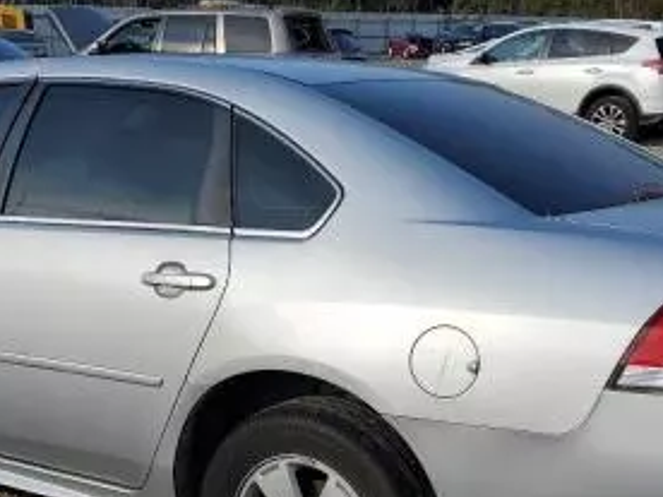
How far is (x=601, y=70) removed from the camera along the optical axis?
58.8ft

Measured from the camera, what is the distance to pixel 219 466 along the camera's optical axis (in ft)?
11.0

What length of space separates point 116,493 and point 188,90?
116cm

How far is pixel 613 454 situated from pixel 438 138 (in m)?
1.05

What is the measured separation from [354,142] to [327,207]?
20cm

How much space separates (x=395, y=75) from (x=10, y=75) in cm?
120

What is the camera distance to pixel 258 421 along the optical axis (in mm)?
3264

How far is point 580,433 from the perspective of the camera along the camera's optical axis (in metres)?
2.88

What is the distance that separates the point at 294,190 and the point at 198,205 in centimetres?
30

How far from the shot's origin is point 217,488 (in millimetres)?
3353

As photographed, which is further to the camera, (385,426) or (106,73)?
(106,73)

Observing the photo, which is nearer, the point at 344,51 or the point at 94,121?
the point at 94,121

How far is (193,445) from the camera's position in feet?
11.4

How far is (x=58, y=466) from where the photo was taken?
3.75 meters

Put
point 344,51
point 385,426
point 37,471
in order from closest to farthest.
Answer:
point 385,426 → point 37,471 → point 344,51

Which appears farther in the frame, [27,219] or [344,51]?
[344,51]

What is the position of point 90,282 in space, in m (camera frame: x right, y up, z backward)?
(-0.67, -0.09, -3.57)

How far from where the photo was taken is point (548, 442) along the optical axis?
2.91m

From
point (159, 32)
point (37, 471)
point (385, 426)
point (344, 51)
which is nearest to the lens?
point (385, 426)

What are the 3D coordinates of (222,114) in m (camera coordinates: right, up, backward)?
(-0.30, 0.37, -3.62)

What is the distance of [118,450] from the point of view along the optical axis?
3566 millimetres

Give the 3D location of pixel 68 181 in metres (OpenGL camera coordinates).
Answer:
(-0.78, 0.20, -3.82)

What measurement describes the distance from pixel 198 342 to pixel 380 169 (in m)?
0.65
